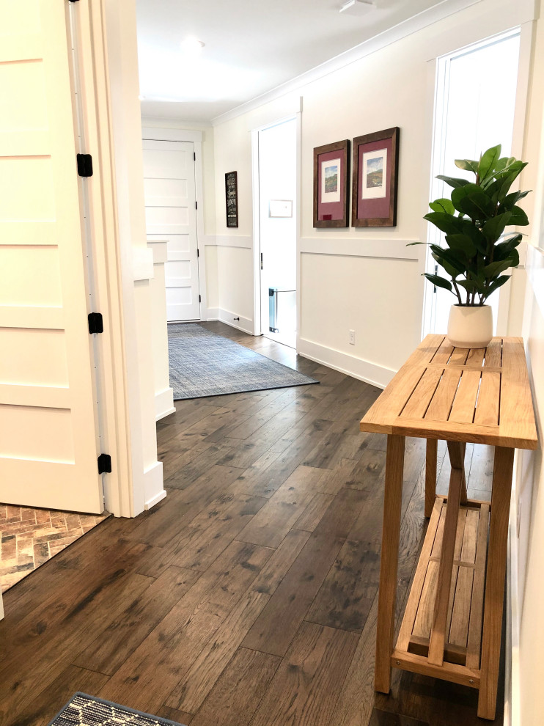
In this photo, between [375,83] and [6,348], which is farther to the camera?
[375,83]

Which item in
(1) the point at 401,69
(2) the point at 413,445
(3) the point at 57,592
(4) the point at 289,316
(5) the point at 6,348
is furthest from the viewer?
(4) the point at 289,316

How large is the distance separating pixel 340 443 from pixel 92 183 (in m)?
1.91

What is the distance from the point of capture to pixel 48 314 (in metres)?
2.31

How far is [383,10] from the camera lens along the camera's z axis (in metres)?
3.50

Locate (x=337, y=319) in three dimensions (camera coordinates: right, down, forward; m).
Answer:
(0.56, -0.37, 4.91)

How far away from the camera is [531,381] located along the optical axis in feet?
5.52

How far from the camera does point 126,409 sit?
2.37m

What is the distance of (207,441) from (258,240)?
3586 millimetres

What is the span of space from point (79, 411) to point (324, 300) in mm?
3072

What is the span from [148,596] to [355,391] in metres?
2.67

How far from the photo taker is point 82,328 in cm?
228

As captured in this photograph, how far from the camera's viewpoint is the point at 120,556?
2164 mm

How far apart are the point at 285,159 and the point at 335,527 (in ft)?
19.4

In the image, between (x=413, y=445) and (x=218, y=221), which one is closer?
(x=413, y=445)

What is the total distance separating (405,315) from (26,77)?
2740mm

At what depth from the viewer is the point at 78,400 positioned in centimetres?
236

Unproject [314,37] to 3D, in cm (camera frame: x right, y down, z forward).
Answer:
(30, -227, 402)

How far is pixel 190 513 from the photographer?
2500mm

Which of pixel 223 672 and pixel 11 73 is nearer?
pixel 223 672

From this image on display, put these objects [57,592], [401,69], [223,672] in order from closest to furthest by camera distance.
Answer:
[223,672], [57,592], [401,69]

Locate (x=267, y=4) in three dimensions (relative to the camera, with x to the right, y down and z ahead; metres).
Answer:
(-0.03, -2.14, 3.44)

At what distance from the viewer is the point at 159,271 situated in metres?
3.76
